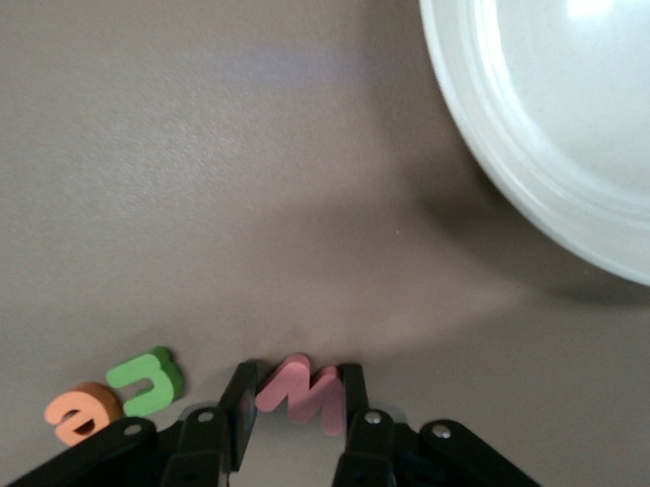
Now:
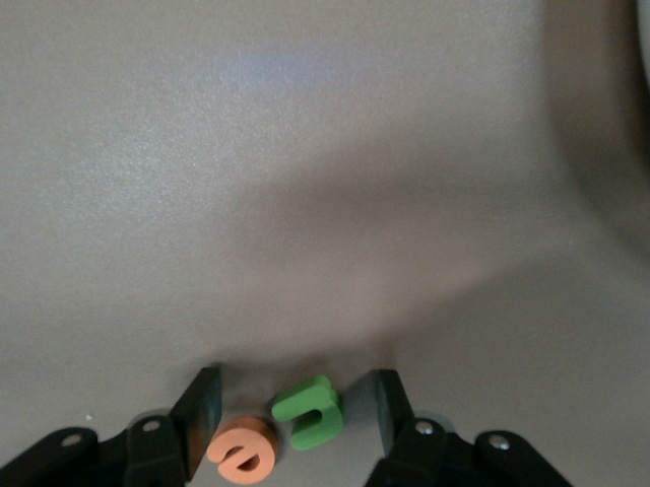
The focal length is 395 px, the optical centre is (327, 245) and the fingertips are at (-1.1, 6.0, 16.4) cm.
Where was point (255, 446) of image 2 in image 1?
[91, 411]
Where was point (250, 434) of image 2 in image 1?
[87, 399]
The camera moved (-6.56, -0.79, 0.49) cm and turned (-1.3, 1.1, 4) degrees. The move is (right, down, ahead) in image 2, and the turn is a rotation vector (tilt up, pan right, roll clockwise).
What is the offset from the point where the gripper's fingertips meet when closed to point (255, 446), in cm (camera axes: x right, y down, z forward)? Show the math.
In image 1: (91, 411)
Lens distortion: small
With the camera's turn undone = (91, 411) rotated by (1.3, -1.1, -4) degrees = (95, 419)
Shift in x = 95 - 255 = -160 px
Pixels from centre = 95 - 327 = -232 px
Depth = (focal length * move right - pixels from centre * move ahead) / shift = (395 * (-6.56) - (-232) * 0.49) / (-160) = (-2591.2 - (-113.68)) / (-160) = -2477.52 / (-160) = 15.5 cm
Right of the camera = (x - centre x) * depth / focal length = (255 - 327) * 15.5 / 395 = -2.8 cm
Down from the camera = (y - centre y) * depth / focal length = (446 - 245) * 15.5 / 395 = 7.9 cm
From the fingertips = (right, down, depth) - fingertips = (-2.8, 7.9, 15.5) - (-1.1, 6.0, 16.4) = (-1.7, 1.9, -0.9) cm
Would closing now pinch that exact spot? no
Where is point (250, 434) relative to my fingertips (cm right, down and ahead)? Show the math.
In image 1: (87, 399)
Lens distortion: small
With the camera's turn undone = (87, 399) rotated by (1.3, -1.1, -4) degrees = (90, 407)
Shift in x = 90 - 250 = -160 px
Pixels from centre = 90 - 327 = -237 px
Depth = (focal length * move right - pixels from centre * move ahead) / shift = (395 * (-6.56) - (-237) * 0.49) / (-160) = (-2591.2 - (-116.13)) / (-160) = -2475.07 / (-160) = 15.5 cm
Right of the camera = (x - centre x) * depth / focal length = (250 - 327) * 15.5 / 395 = -3.0 cm
Down from the camera = (y - centre y) * depth / focal length = (434 - 245) * 15.5 / 395 = 7.4 cm
From the fingertips = (right, down, depth) - fingertips = (-3.0, 7.4, 15.5) - (-1.1, 6.0, 16.4) = (-1.9, 1.4, -0.9) cm
Would closing now pinch that exact spot? maybe
